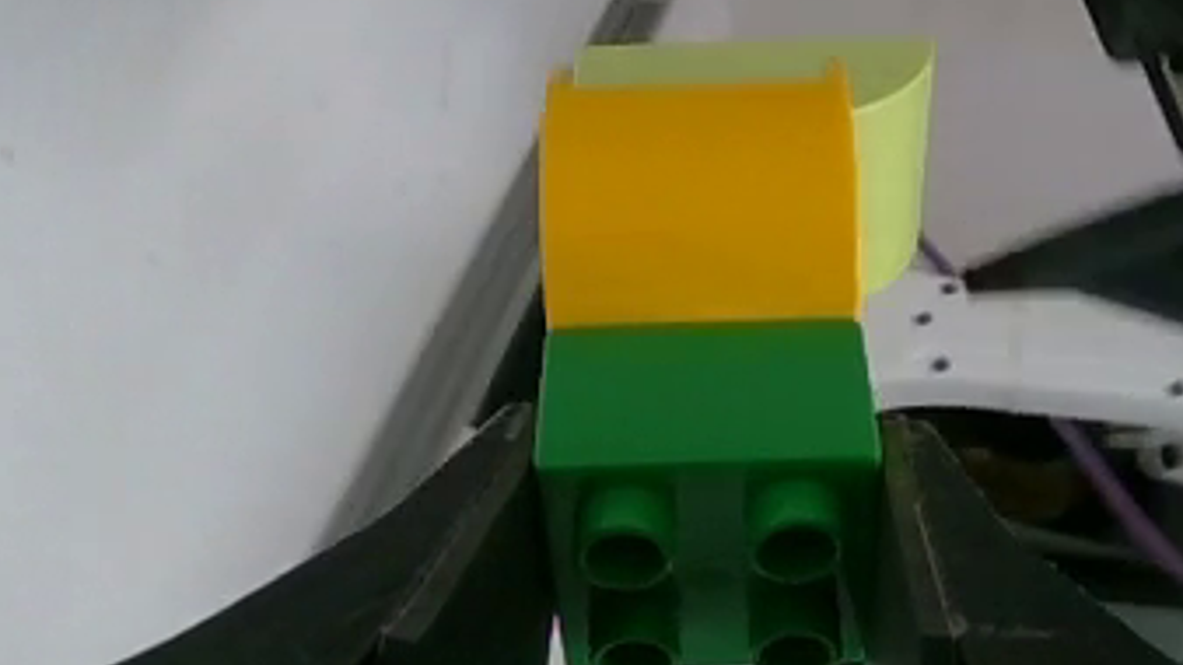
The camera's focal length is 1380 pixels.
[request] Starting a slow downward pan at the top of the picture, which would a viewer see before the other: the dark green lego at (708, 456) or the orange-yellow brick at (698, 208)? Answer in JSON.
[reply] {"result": "the orange-yellow brick"}
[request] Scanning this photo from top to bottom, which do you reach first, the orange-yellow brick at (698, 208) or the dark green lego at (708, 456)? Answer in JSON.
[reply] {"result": "the orange-yellow brick"}
